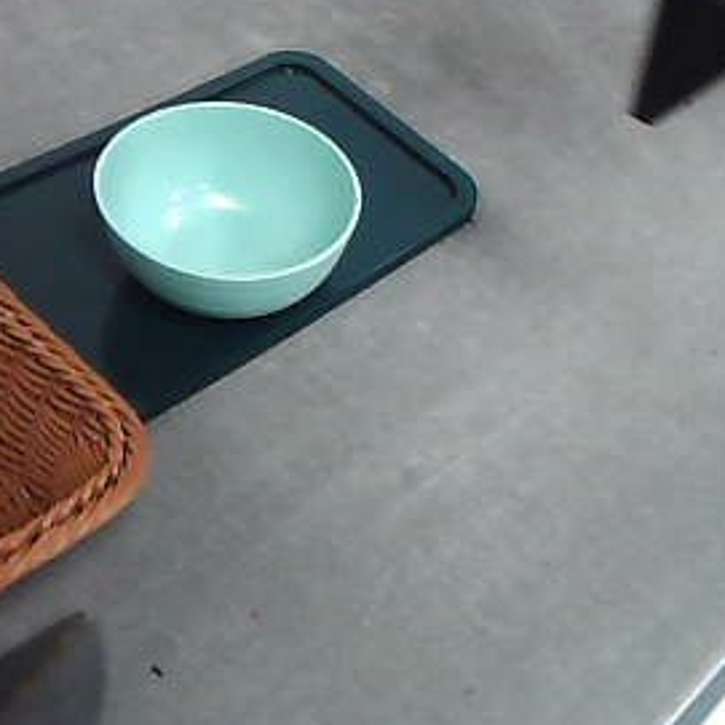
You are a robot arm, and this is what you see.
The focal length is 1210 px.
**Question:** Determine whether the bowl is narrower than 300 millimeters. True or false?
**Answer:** True.

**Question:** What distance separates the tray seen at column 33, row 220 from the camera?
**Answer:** About 607 millimeters.

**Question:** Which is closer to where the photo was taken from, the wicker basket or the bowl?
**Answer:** The wicker basket.

